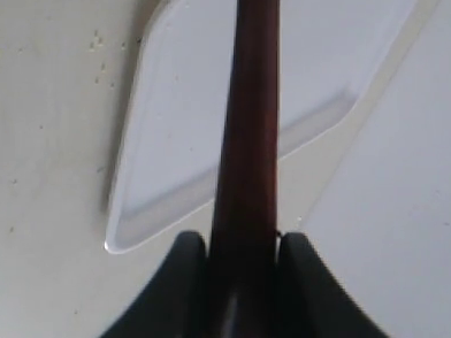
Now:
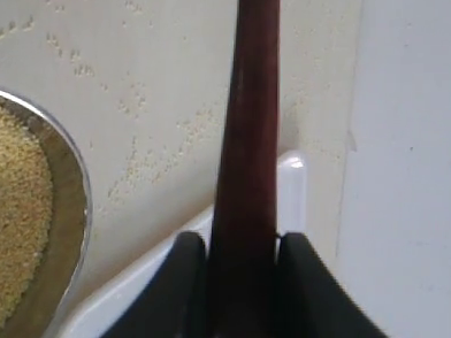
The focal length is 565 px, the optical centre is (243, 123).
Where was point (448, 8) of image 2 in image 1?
out of view
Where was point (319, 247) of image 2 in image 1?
[386, 61]
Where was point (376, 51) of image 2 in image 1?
out of view
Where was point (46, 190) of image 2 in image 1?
out of view
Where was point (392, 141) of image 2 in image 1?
out of view
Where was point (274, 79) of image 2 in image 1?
moved
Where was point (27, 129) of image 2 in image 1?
out of view
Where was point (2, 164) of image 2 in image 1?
out of view
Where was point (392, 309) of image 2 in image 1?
[431, 152]
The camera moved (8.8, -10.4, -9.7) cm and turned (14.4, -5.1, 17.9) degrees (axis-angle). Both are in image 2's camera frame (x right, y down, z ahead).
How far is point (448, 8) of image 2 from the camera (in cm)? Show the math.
Same point in image 1: out of view, so can't triangulate
Depth by eye ≈ 46.8 cm
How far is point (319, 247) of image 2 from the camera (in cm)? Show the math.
Same point in image 1: (386, 61)
Lens distortion: small
With the camera's turn undone = (386, 61) rotated by (-14.4, 5.1, -17.9) degrees = (435, 152)
Parallax in x = 435 - 319 = 116 px
Pixels from centre = 435 - 243 = 192 px
Depth = (focal length × move right - pixels from centre × move ahead) / parallax = (565 × 8.8 - 192 × (-9.7)) / 116 = (4972 - (-1862.4)) / 116 = 6834.4 / 116 = 58.9 cm
